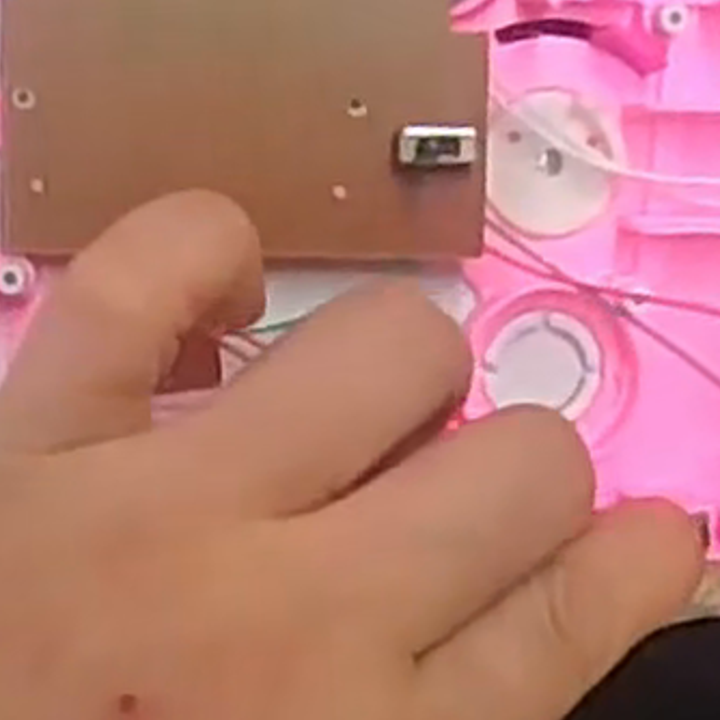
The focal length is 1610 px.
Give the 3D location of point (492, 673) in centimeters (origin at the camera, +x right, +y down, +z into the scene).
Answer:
(1.8, 4.2, 21.5)

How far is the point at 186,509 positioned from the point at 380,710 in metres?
0.035

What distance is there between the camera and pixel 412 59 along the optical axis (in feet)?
0.819

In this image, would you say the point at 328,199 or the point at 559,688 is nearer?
the point at 559,688

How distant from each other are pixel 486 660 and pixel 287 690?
0.033 m

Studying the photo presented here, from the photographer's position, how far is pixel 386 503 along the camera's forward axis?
206 millimetres

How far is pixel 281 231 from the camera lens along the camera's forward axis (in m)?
0.250

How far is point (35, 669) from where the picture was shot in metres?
0.199

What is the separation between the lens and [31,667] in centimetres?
19.9

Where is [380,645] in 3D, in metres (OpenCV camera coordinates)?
(0.003, 0.035, 0.200)

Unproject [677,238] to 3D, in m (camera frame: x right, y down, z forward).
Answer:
(0.052, -0.020, 0.266)

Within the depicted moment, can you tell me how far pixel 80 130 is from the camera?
24.4 centimetres

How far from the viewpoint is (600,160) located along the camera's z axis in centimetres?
26.1

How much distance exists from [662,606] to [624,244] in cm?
6.3

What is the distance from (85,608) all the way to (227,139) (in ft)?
0.266

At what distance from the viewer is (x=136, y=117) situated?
0.246 m

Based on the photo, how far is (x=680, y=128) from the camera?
264 mm

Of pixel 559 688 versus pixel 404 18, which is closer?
pixel 559 688

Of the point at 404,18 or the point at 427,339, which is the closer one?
the point at 427,339

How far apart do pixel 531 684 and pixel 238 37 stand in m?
0.106

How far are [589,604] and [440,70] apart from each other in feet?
0.278
